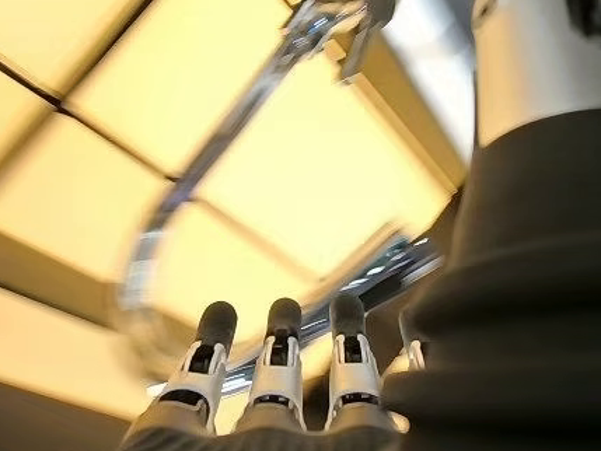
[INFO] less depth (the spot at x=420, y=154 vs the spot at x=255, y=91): the spot at x=255, y=91
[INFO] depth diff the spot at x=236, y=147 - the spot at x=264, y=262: -0.098 m
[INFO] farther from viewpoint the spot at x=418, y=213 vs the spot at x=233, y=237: the spot at x=418, y=213
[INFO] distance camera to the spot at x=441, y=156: 0.607 m
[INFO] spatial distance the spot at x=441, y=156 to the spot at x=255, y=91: 0.349 m
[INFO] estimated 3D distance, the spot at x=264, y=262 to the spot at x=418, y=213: 0.255 m
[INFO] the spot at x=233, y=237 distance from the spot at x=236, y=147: 0.119 m
